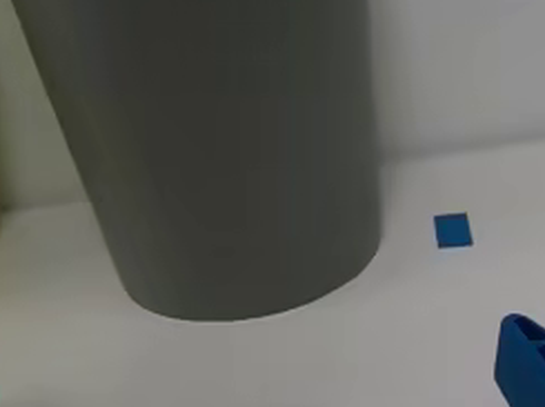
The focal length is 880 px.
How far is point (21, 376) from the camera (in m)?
0.444
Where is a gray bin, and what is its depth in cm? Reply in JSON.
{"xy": [207, 63], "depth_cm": 40.0}
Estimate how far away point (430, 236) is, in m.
0.488
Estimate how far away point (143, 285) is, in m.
0.470
